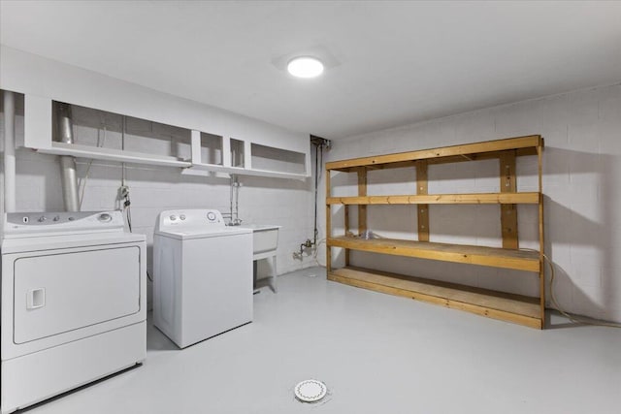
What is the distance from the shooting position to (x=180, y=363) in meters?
1.93

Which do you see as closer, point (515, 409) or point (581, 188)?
point (515, 409)

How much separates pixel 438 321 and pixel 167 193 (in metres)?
2.95

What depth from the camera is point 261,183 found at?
3.91 m

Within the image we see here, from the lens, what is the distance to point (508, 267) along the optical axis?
2.46 metres

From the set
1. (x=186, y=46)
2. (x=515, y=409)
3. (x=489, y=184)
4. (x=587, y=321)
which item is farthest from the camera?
(x=489, y=184)

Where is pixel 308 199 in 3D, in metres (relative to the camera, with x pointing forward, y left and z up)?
(4.64, 0.04, 0.13)

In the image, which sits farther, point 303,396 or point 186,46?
point 186,46

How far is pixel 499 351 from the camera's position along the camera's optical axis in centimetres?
201

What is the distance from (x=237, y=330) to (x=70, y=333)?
45.6 inches

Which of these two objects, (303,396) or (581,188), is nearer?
(303,396)

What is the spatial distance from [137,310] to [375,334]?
1809 mm

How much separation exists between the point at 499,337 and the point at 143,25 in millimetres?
3323

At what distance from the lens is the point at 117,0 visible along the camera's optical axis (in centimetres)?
144

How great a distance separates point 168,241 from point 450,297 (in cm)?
279

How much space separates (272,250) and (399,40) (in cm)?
243

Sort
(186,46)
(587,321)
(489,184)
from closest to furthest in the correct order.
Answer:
(186,46)
(587,321)
(489,184)

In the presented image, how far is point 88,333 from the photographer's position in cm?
171

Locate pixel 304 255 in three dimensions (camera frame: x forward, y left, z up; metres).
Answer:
(4.57, 0.10, -0.80)

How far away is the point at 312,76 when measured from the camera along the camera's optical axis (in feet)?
7.09

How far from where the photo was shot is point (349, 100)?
285 cm

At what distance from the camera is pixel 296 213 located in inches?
174

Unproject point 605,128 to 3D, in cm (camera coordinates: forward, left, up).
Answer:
(249, -264, 70)
